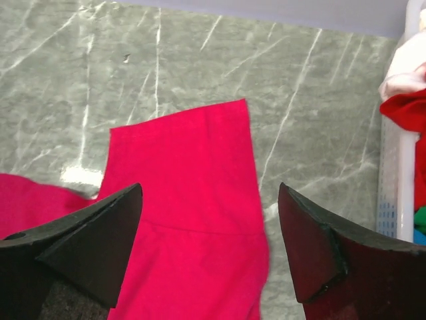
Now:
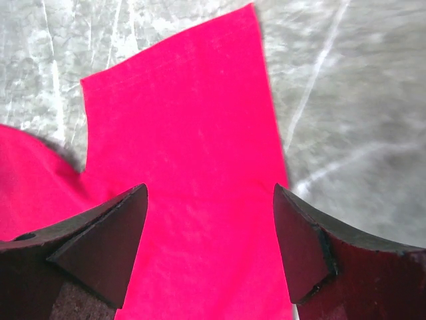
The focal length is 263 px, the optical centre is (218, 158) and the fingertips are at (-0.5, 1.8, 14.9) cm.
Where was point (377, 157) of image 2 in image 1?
[322, 186]
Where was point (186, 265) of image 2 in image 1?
[176, 289]
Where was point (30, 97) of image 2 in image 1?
[57, 130]
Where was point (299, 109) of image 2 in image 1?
[270, 151]
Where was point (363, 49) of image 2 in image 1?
[307, 118]
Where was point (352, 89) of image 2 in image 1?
[303, 141]
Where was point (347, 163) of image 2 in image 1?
[303, 189]
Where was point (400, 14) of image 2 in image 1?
[325, 101]
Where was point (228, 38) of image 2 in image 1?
[227, 117]
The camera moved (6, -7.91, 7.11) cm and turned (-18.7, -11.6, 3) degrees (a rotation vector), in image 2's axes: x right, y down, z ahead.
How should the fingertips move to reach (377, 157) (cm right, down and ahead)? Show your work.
Same point in image 1: (322, 186)
Lens distortion: small
With the camera's turn undone = (322, 186) rotated by (18.7, 11.6, -3) degrees = (393, 89)
Shift in y = 89 − 157 = -68 px
Pixels from centre = 89 − 158 = -69 px
Depth = (focal length × move down − pixels from centre × move ahead) ÷ shift = (263 × (-7.91) − (-69) × 7.11) ÷ (-68) = (-2080.33 − (-490.59)) ÷ (-68) = -1589.74 ÷ (-68) = 23.4 cm
Right of the camera ≈ 14.4 cm
Down from the camera ≈ -0.1 cm
From the fingertips = (right, down, depth) − fingertips = (14.4, -0.1, 23.4) − (-0.5, 1.8, 14.9) = (14.9, -1.9, 8.5) cm
Would closing now pinch that exact spot? no
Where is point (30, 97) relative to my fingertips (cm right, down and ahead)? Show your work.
Same point in image 1: (57, 130)
Lens distortion: small
With the camera's turn undone = (57, 130) rotated by (18.7, 11.6, -3) degrees = (110, 52)
Shift in x = 110 − 30 = 80 px
Pixels from centre = 110 − 218 = -108 px
Depth = (focal length × move right − pixels from centre × move ahead) ÷ shift = (263 × 6 − (-108) × 7.11) ÷ 80 = (1578 − (-767.88)) ÷ 80 = 2345.88 ÷ 80 = 29.3 cm
Right of the camera ≈ -21.3 cm
Down from the camera ≈ -7.0 cm
From the fingertips = (right, down, depth) − fingertips = (-21.3, -7.0, 29.3) − (-0.5, 1.8, 14.9) = (-20.8, -8.8, 14.4) cm
Would closing now pinch that exact spot? no
